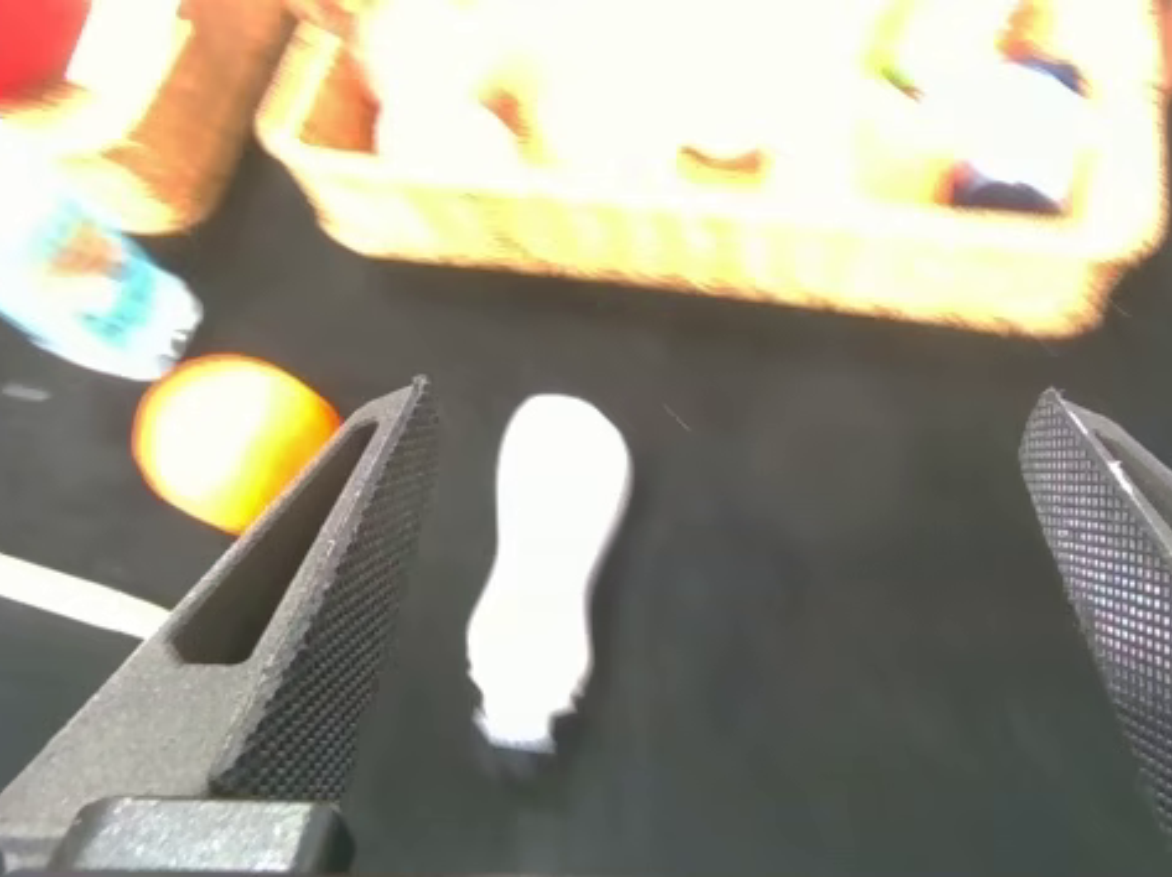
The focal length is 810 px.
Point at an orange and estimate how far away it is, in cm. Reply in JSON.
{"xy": [234, 429], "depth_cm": 32.3}
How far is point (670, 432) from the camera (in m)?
0.379
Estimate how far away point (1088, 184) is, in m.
0.358
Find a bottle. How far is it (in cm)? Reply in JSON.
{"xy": [563, 469], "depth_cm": 34.0}
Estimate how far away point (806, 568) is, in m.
0.348
